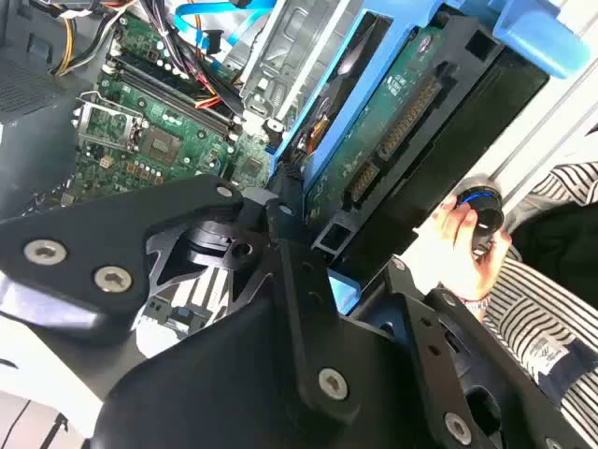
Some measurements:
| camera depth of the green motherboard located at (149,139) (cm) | 44.9 |
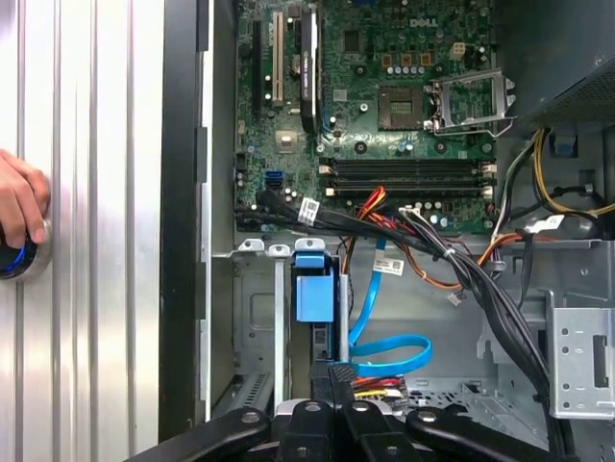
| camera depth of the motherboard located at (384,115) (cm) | 36.2 |
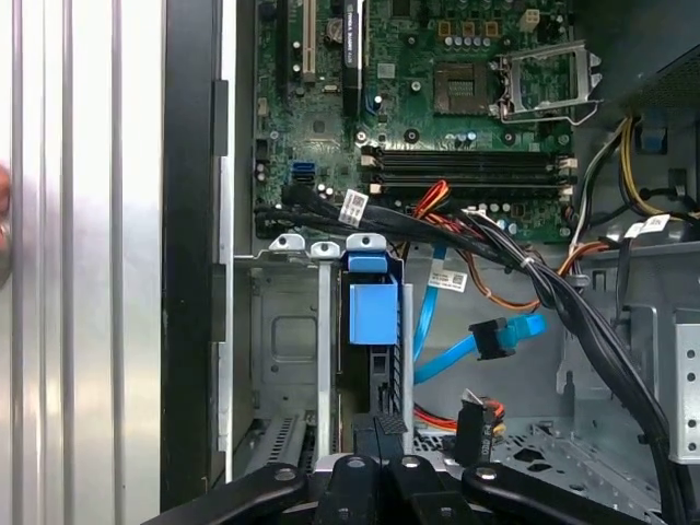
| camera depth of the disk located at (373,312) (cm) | 18.9 |
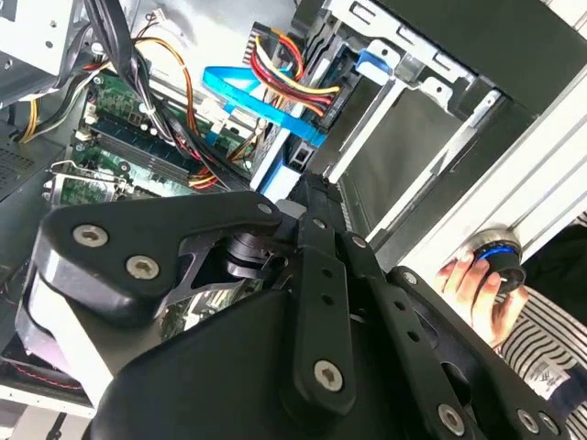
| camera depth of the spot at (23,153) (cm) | 32.6 |
